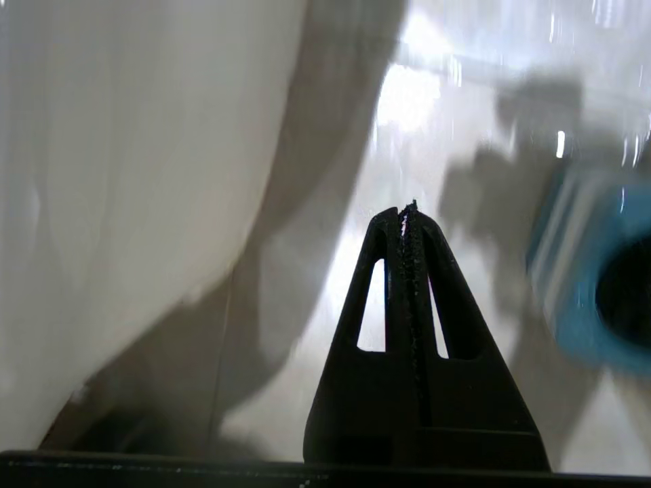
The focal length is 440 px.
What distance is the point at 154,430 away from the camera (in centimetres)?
54.5

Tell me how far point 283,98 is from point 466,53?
0.565 ft

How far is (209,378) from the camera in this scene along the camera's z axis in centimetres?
53.3

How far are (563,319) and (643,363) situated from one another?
5.1 centimetres

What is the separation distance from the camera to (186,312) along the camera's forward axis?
1.700ft

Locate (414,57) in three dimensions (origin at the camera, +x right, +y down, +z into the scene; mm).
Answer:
(80, -167, 382)

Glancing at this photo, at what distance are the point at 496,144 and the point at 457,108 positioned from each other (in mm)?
49

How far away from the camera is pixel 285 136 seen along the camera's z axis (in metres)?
0.434

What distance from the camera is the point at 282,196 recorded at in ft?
1.472

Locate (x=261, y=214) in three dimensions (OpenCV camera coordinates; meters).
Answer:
(-0.066, -0.031, 0.458)

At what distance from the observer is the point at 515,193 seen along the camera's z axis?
389 millimetres

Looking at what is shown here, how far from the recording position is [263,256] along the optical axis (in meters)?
0.471

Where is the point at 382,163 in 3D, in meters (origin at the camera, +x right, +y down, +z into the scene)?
(0.055, -0.078, 0.414)

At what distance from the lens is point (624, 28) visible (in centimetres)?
32.7

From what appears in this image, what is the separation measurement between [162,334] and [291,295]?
0.180 meters

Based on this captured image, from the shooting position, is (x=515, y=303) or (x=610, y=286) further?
(x=515, y=303)

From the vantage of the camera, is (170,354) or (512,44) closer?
(512,44)

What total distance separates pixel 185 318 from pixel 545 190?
1.355 ft

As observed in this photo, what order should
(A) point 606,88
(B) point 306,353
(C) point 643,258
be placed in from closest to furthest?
(C) point 643,258 → (A) point 606,88 → (B) point 306,353

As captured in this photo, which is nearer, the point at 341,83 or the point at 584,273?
the point at 584,273

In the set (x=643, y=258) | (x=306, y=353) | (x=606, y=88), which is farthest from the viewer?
(x=306, y=353)

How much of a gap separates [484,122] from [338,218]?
165 mm

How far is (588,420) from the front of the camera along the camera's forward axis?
0.427 metres
